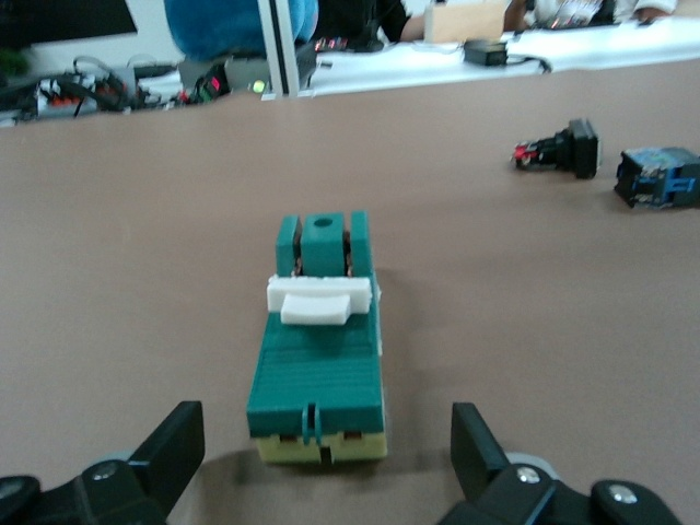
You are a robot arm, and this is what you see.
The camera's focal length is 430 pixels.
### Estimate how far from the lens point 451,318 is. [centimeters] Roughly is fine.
20

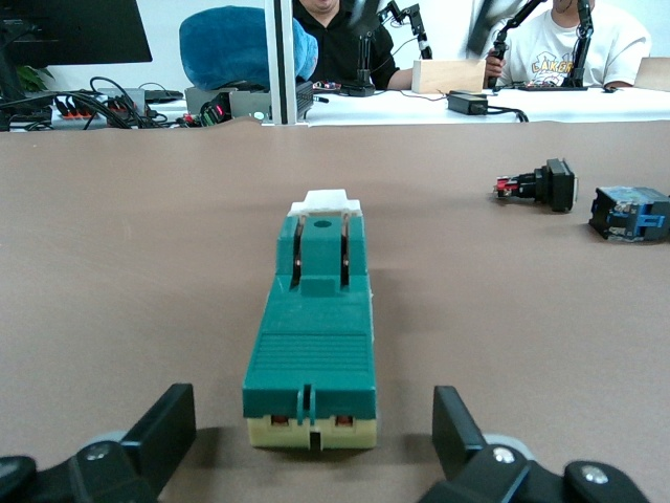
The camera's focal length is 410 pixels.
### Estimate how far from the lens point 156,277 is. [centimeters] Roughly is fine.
25

